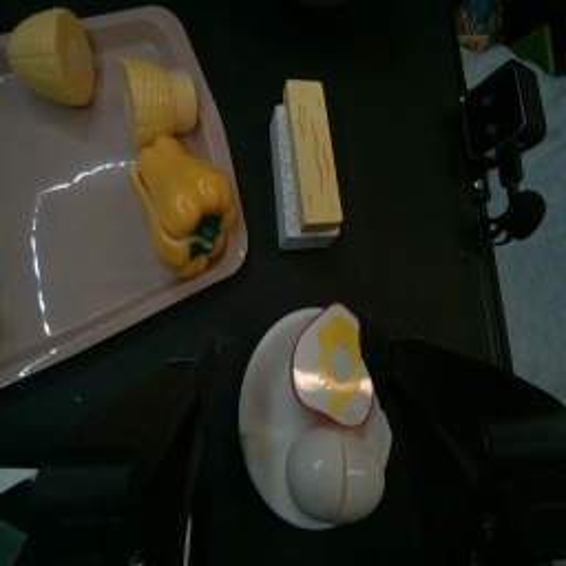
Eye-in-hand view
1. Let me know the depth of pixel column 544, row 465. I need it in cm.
7.2 cm
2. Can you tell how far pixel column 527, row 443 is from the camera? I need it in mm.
72 mm
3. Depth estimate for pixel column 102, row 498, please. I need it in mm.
68 mm
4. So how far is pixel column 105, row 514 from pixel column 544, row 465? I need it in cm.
9.1 cm
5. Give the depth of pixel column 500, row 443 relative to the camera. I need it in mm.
72 mm
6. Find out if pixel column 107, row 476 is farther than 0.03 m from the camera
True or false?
True
